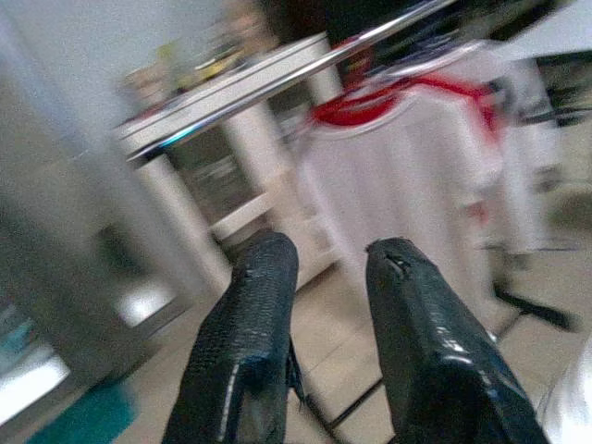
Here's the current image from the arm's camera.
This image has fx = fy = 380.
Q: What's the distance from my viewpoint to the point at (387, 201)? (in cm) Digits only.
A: 77.7
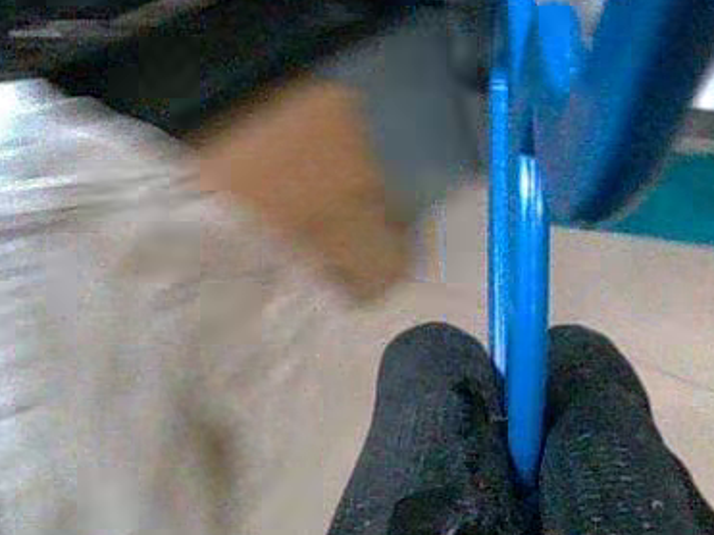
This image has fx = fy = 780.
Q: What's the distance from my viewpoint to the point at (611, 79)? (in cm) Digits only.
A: 6.1
